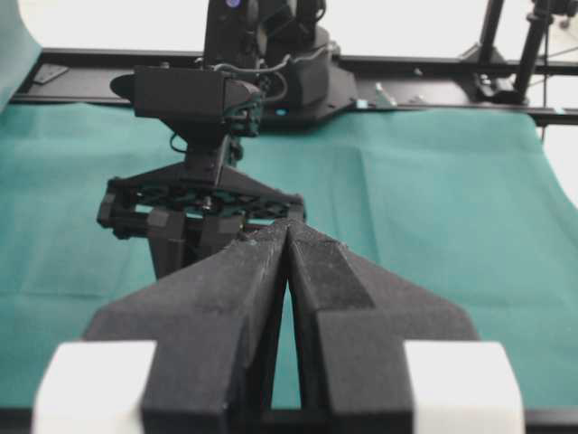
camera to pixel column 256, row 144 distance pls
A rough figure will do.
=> Approximately 0.66 m.
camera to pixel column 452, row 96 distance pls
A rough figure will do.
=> Approximately 0.76 m.
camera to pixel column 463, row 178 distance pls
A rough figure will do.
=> Approximately 0.62 m.
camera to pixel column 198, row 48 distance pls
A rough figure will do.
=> Approximately 0.84 m.
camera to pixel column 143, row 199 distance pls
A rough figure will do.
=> Approximately 0.36 m.
